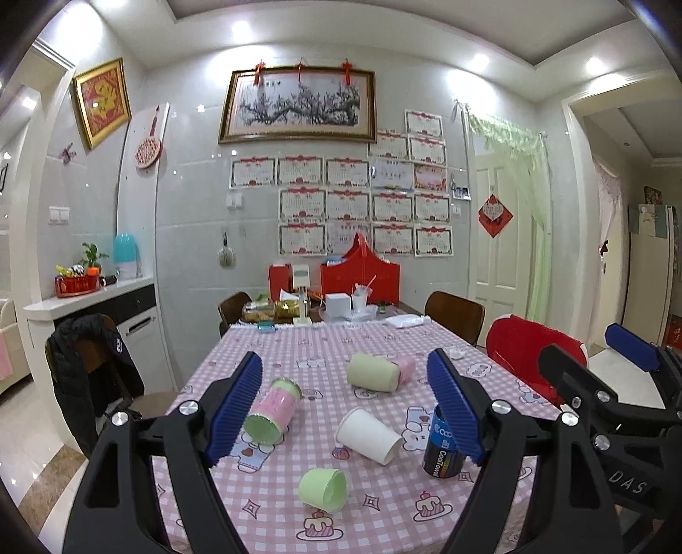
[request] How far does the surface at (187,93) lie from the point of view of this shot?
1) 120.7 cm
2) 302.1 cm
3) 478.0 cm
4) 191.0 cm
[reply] 1)
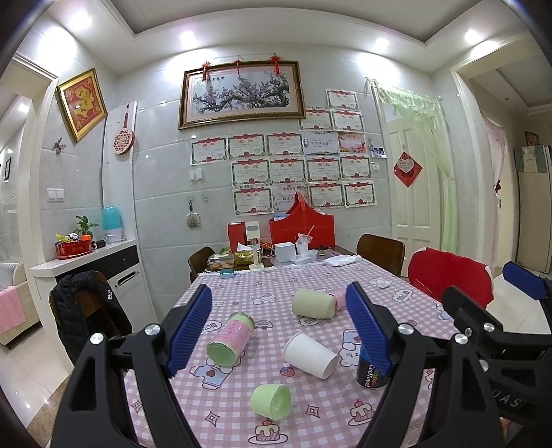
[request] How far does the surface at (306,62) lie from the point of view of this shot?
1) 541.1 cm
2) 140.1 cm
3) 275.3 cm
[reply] 2)
